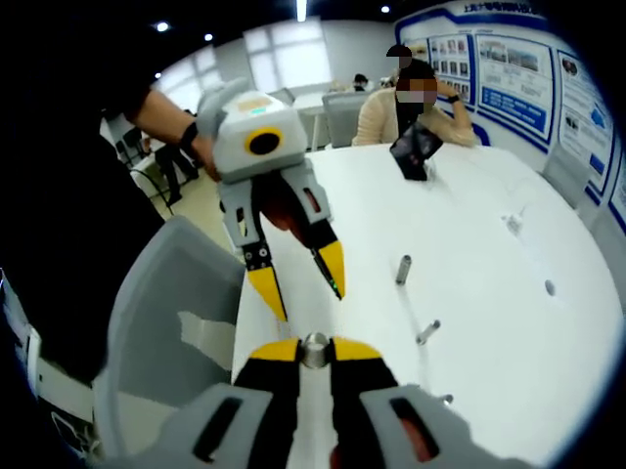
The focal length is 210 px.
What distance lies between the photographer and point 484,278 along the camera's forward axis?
25.6 cm

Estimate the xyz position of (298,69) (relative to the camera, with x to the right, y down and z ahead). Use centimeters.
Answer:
(-34.4, -345.4, 302.2)

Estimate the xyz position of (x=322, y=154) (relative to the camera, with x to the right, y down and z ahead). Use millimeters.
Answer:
(22, -304, 666)

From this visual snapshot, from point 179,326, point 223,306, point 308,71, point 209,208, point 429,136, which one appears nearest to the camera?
point 179,326

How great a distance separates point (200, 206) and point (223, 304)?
231.1cm

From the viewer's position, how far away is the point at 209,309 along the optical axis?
308 mm

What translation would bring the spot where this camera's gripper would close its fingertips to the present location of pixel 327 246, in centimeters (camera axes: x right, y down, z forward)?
(0.5, -5.8, 3.9)

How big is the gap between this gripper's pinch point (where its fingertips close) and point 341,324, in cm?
14.7

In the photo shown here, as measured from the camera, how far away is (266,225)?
1.425 feet

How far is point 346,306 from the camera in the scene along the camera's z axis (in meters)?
0.280

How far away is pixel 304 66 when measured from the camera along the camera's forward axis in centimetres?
298.1

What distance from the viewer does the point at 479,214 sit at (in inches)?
14.12

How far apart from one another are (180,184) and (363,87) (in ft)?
10.896

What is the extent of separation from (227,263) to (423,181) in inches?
19.67

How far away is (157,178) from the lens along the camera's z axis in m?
2.468

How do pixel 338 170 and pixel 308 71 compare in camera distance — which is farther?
pixel 308 71

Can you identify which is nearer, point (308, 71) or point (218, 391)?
point (218, 391)

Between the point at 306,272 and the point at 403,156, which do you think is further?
the point at 403,156

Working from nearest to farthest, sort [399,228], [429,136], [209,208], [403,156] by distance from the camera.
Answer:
[399,228], [429,136], [403,156], [209,208]

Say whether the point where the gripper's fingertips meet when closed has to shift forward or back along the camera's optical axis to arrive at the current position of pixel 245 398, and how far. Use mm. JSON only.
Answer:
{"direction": "back", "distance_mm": 77}

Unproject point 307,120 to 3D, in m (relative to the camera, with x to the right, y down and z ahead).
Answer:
(-0.096, -1.393, 2.053)

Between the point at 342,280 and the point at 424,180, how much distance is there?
44.9 centimetres

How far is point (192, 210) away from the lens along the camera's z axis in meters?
2.184

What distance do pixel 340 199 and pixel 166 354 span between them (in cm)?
45.5

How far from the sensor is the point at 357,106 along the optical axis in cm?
103.7

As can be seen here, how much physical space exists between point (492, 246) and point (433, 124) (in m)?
0.706

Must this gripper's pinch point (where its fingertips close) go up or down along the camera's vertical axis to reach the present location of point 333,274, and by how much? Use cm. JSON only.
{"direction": "up", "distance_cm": 3.7}
